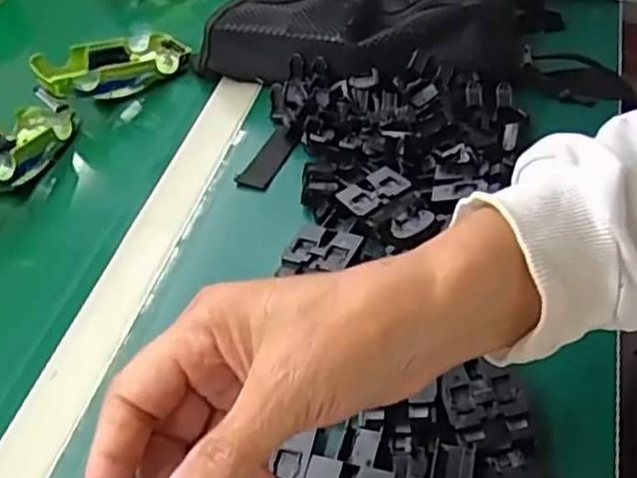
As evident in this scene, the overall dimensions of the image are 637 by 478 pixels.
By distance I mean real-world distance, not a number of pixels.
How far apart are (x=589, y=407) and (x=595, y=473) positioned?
36 mm

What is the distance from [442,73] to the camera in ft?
1.814

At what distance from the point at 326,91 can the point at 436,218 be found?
168 mm

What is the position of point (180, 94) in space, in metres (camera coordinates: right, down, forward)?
(-0.123, -0.129, 0.638)

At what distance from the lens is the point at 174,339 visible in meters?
0.246

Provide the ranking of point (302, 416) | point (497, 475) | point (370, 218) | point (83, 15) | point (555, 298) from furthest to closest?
point (83, 15)
point (370, 218)
point (497, 475)
point (555, 298)
point (302, 416)

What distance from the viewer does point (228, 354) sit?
24.3 centimetres

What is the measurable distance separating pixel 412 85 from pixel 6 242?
34.5cm

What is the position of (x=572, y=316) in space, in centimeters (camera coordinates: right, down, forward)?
(10.2, 3.1, 27.1)

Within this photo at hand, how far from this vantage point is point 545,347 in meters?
0.273

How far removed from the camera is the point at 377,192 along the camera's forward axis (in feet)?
1.542

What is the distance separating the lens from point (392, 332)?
233 mm

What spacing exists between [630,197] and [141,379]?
19.4 centimetres

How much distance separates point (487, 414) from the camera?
354mm

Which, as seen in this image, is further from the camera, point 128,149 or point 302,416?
point 128,149

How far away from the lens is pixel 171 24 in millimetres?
797

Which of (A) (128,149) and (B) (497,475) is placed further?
(A) (128,149)

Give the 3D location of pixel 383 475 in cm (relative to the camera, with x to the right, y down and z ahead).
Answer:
(3.2, 11.7, 33.5)

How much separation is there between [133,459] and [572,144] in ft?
0.691

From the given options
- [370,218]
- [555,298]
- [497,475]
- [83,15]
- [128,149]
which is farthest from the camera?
[83,15]

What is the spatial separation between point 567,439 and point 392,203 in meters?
0.189

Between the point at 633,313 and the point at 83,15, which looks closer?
the point at 633,313

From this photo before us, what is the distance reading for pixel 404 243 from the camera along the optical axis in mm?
432
